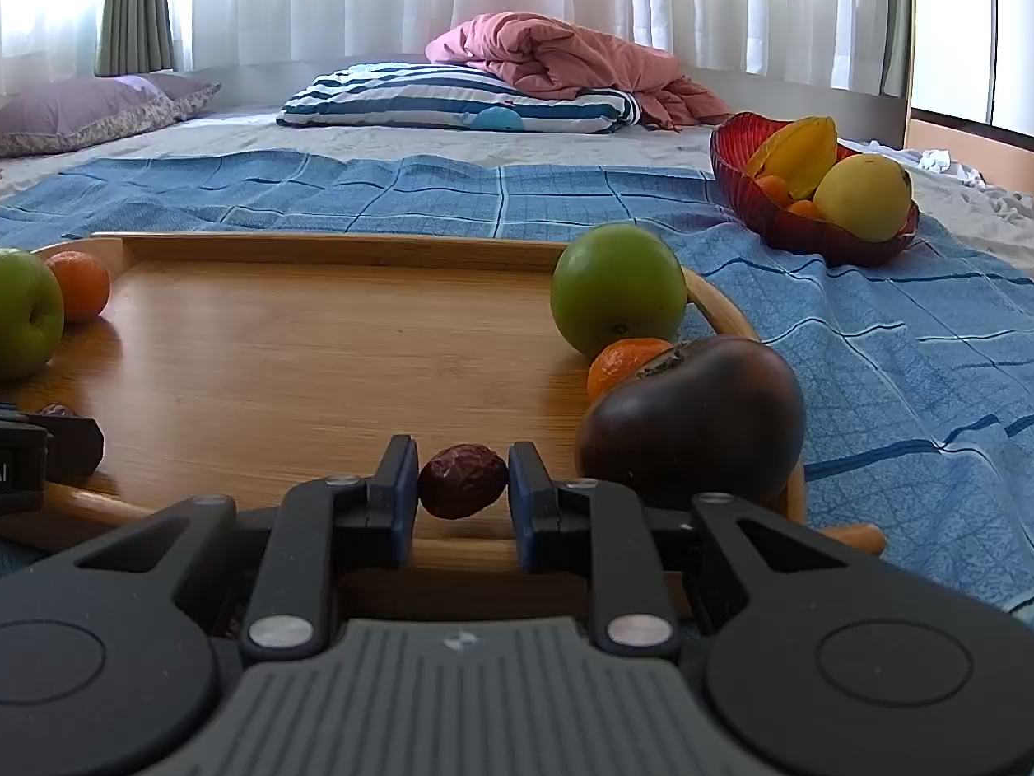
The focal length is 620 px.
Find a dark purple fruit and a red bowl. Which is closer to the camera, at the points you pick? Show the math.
Dark purple fruit: pixel (463, 479), depth ≈ 13.7 cm
Red bowl: pixel (738, 137), depth ≈ 55.7 cm
Comparison: 13.7 < 55.7
Closer to the camera: dark purple fruit
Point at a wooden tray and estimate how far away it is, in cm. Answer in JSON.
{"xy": [244, 364], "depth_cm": 25.2}
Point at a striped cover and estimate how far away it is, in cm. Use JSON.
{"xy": [389, 92], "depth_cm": 116.0}
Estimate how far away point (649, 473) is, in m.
0.142
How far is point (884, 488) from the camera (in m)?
0.177
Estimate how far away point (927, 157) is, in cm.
108.3
